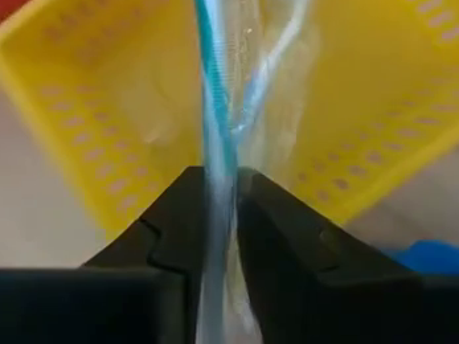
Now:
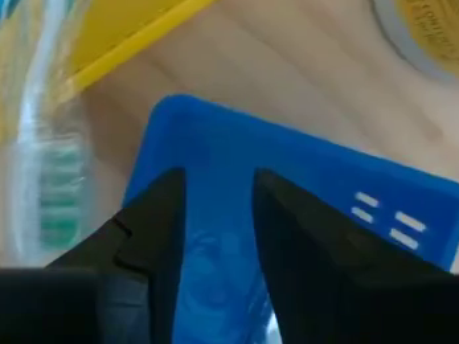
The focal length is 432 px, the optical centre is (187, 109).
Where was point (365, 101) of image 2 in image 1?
out of view
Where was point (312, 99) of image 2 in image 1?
out of view
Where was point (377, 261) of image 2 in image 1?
on the gripper
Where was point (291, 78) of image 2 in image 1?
out of view
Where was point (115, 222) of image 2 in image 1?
on the gripper
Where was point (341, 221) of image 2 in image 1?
on the gripper
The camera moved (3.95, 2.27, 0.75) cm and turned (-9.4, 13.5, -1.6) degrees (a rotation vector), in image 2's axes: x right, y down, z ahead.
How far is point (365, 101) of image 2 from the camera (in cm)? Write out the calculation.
Same point in image 1: out of view, so can't triangulate
Estimated depth ≈ 19.9 cm
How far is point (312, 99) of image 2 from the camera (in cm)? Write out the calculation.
Same point in image 1: out of view, so can't triangulate
Estimated depth ≈ 19.6 cm
